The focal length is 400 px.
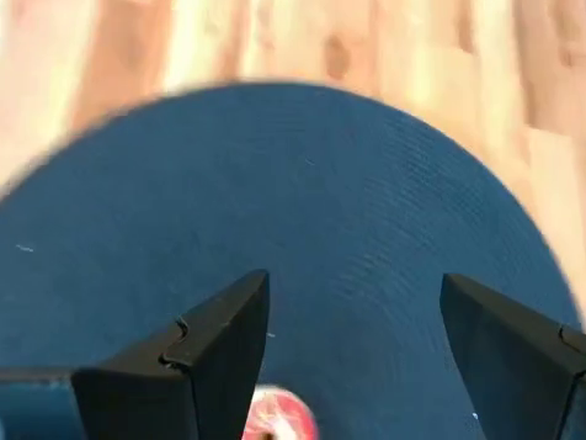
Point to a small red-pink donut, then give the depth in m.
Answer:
[268, 417], 0.186 m

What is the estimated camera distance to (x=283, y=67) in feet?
0.880

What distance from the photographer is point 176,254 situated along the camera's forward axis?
21.7cm

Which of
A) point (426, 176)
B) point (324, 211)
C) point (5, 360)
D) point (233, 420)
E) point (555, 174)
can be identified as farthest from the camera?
point (555, 174)

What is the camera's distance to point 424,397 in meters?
0.219

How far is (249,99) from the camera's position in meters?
0.254

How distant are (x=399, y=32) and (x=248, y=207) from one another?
0.185 m

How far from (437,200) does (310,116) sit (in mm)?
100

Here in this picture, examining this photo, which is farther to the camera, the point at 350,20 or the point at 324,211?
the point at 350,20

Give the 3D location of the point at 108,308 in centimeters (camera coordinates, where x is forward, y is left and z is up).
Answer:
(20.3, 9.0, -4.4)

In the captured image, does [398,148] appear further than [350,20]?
No

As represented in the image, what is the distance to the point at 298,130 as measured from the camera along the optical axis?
0.835 ft

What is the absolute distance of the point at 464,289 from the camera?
0.298 ft

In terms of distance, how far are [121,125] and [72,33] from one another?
2.61 inches

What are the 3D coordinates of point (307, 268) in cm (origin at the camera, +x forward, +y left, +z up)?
(22.8, -0.8, -2.7)

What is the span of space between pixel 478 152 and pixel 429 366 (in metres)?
0.156

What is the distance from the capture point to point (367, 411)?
211mm

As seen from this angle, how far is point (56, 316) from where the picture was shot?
19.8 centimetres
